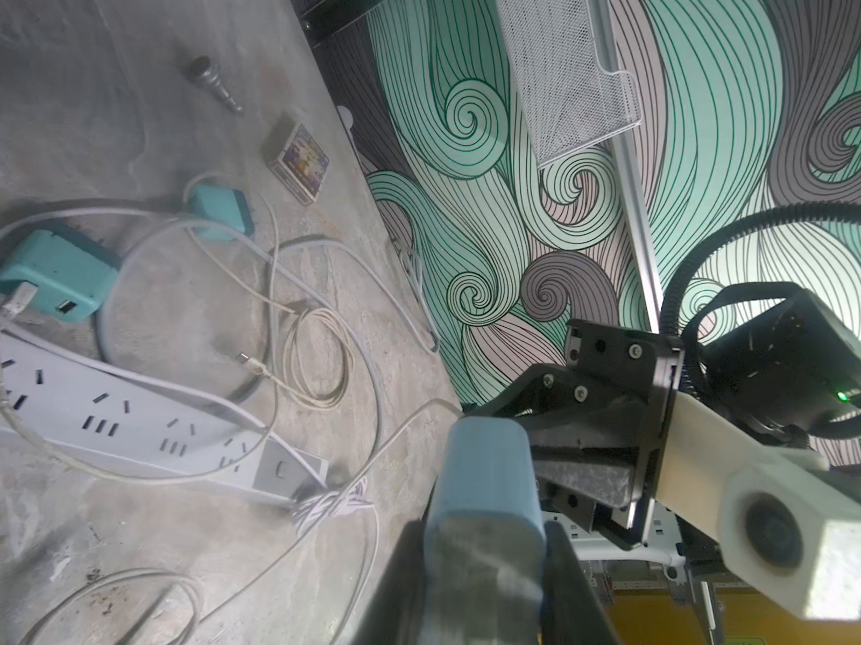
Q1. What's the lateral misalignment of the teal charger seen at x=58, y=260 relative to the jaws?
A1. Left 257 mm

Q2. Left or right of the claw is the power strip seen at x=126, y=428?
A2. Left

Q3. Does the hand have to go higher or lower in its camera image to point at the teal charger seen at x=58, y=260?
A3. Up

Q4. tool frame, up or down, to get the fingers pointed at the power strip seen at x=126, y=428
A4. Down

